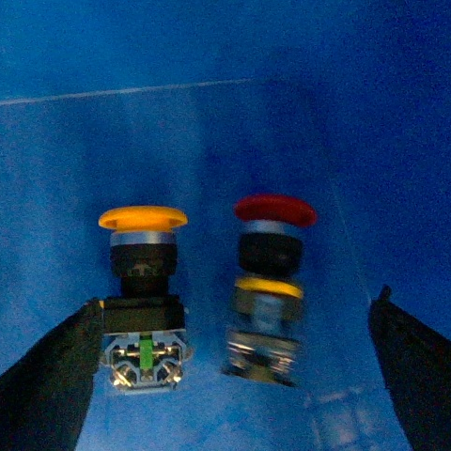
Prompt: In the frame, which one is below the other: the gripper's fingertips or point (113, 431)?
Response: point (113, 431)

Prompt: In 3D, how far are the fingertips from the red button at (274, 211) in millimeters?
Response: 84

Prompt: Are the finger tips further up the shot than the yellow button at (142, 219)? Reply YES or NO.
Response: NO

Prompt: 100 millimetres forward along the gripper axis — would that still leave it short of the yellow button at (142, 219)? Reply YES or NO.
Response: NO

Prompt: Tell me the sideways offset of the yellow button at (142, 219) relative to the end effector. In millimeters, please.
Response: 34 to the left

